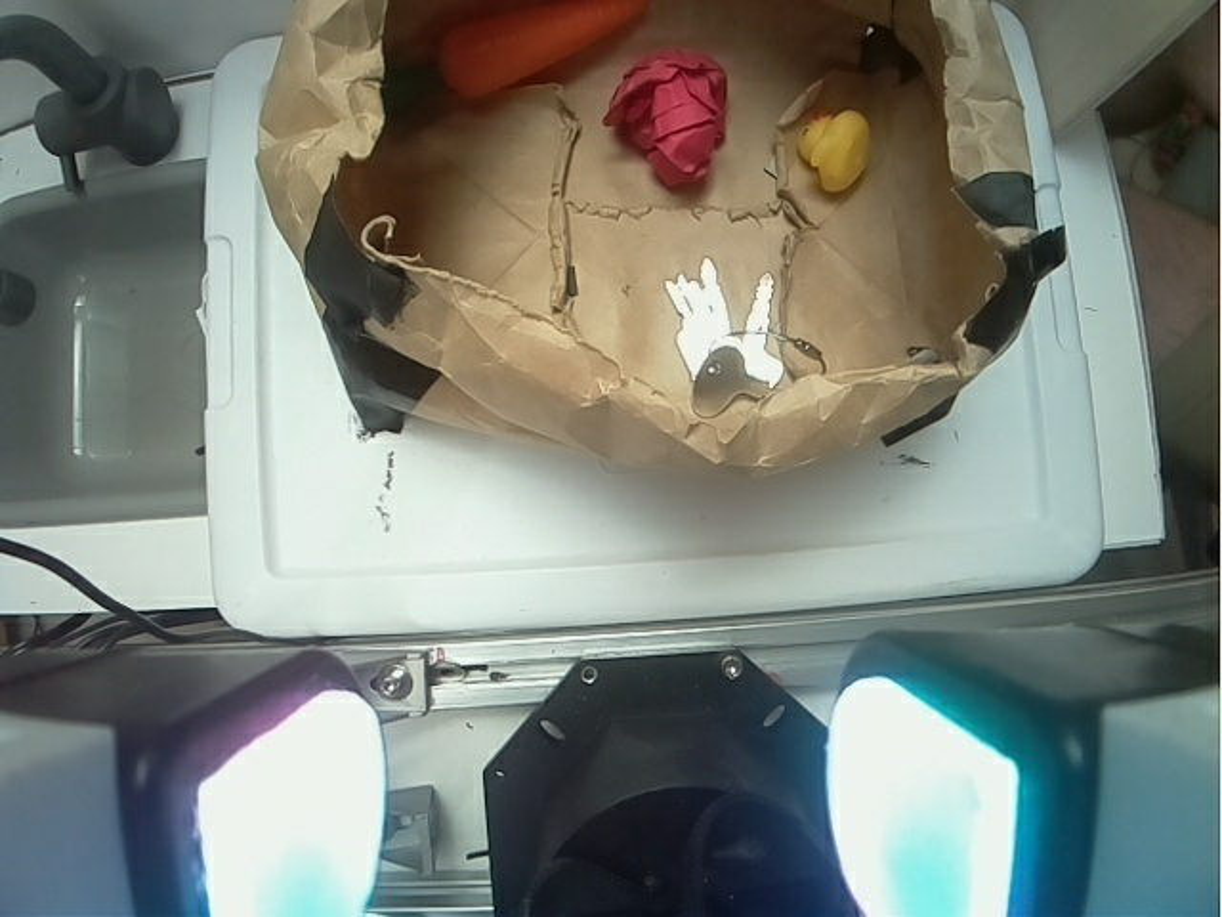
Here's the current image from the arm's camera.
**Question:** If the wrist rolled 180 degrees so the camera is upside down, would the orange carrot show up to the right or left of the yellow duck?
**Answer:** right

**Question:** For a person facing the camera, which one is on their right, the orange carrot or the yellow duck?
**Answer:** the orange carrot

